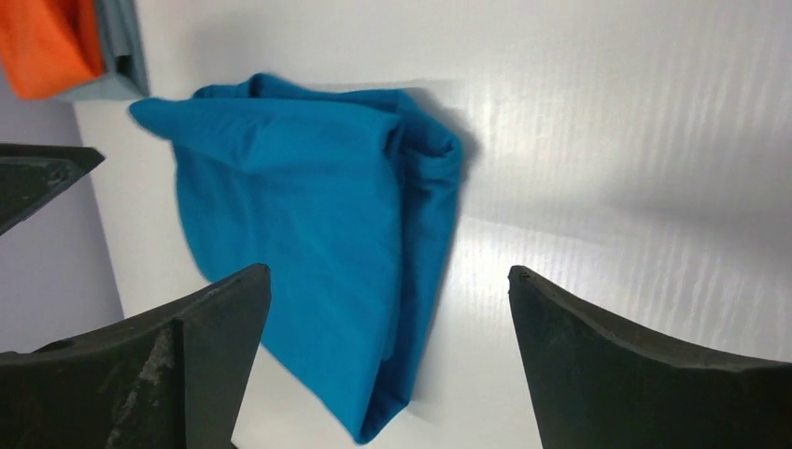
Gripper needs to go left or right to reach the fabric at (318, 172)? left
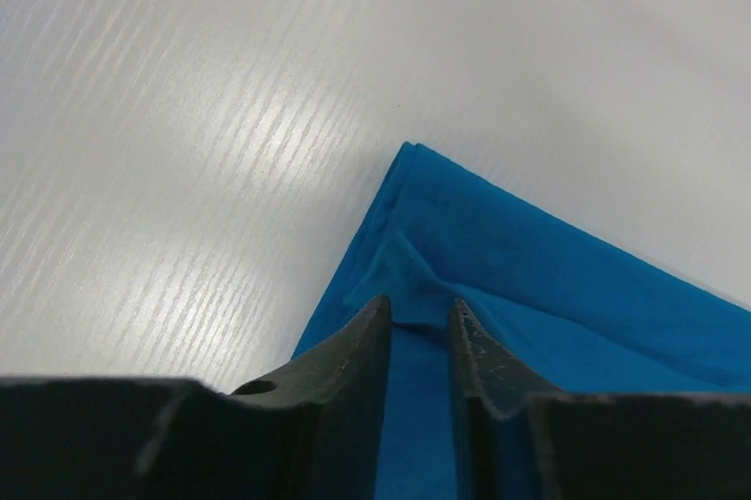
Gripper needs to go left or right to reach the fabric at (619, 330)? right
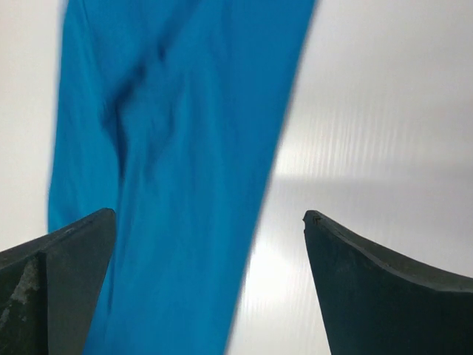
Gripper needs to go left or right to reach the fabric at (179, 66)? left
